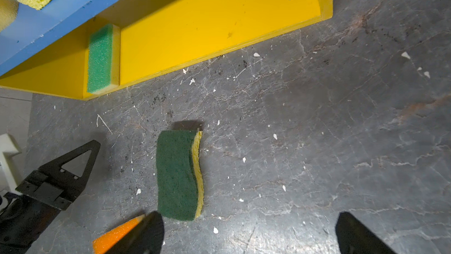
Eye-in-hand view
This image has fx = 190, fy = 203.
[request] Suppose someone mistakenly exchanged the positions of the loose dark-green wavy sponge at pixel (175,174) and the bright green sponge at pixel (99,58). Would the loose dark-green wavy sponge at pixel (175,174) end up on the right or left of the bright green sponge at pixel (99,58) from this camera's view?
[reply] left
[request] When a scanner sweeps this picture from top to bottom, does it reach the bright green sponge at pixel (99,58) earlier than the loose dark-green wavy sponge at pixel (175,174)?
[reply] yes
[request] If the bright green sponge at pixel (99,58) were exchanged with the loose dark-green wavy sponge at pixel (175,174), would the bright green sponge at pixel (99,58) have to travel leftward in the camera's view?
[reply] no
